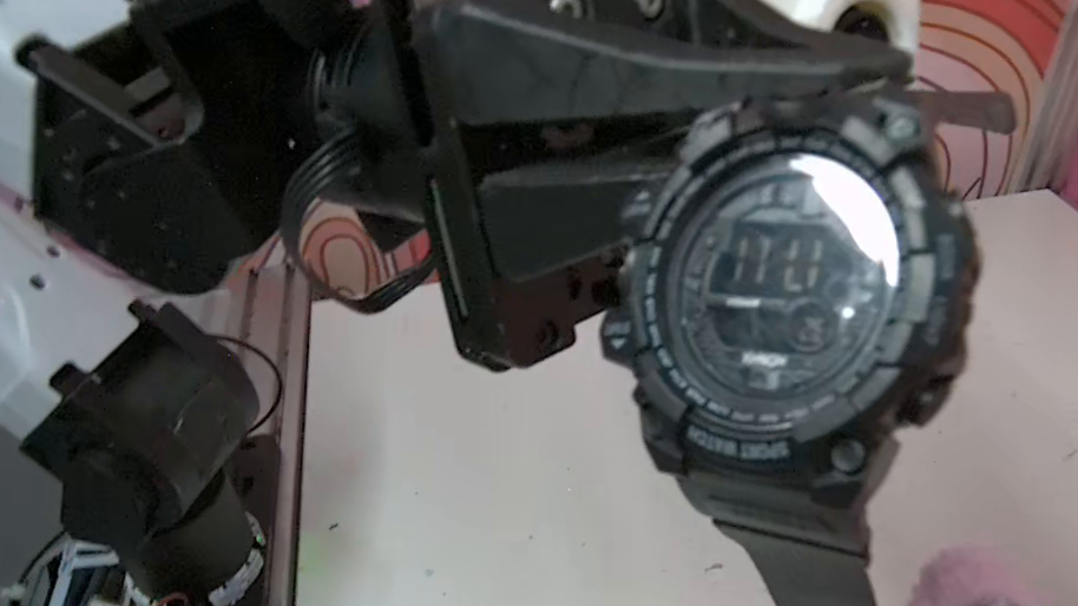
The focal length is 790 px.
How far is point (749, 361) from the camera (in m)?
0.116
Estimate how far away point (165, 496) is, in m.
0.361
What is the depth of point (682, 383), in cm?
11.9
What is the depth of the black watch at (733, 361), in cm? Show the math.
Actual size ≈ 5.2 cm
Edge pixels: (601, 337), (943, 400)
Apparent size = √((943 − 601)² + (400 − 337)²) = 348 px
Distance = focal length × actual size / apparent size = 790 × 5.2 / 348 = 11.8 cm
